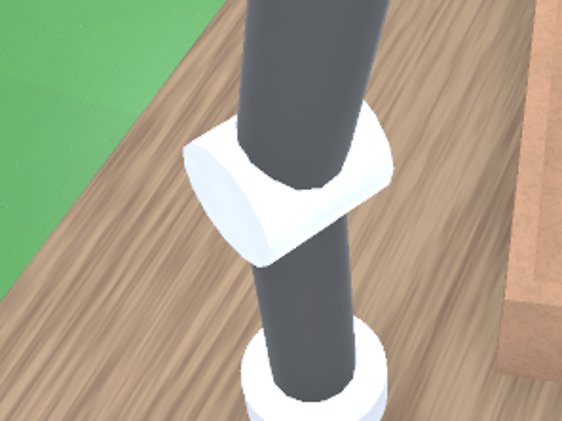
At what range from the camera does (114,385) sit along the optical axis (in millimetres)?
625

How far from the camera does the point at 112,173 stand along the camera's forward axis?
0.727 metres

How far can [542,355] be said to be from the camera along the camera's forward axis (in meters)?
0.581

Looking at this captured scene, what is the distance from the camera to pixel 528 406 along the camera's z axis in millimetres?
591
